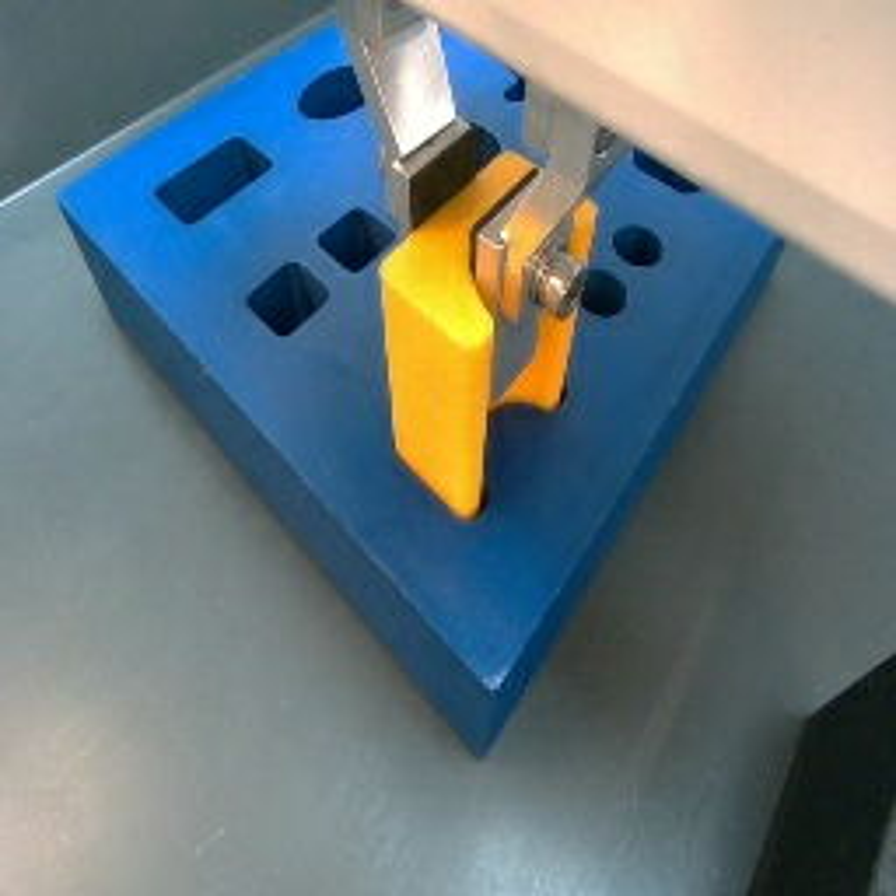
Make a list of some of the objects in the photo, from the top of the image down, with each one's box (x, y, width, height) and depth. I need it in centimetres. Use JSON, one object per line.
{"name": "blue block with holes", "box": [60, 24, 720, 732], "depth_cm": 20.2}
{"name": "black plastic part", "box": [749, 654, 147, 242], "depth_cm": 12.7}

